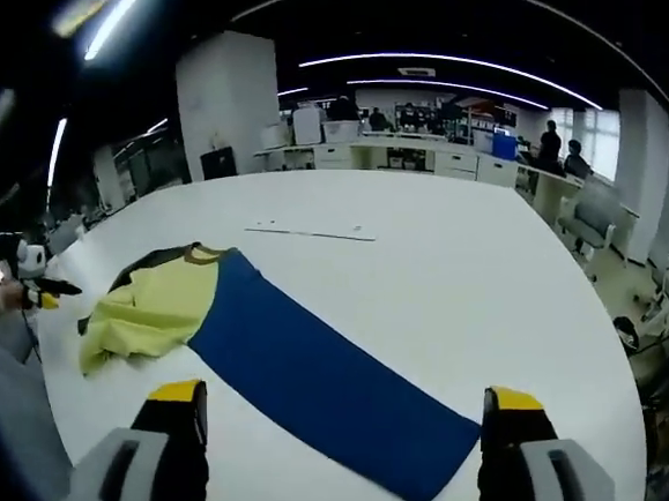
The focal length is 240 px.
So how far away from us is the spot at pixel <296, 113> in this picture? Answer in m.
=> Somewhere near 2.201 m.
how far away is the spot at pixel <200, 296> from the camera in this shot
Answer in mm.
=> Depth: 319 mm.
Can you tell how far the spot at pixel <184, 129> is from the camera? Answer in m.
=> It's 2.525 m away.
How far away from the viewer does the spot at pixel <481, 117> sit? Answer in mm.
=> Roughly 4549 mm.
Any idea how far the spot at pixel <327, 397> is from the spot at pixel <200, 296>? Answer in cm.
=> That's roughly 24.5 cm.
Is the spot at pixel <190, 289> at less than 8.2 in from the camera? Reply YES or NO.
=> NO
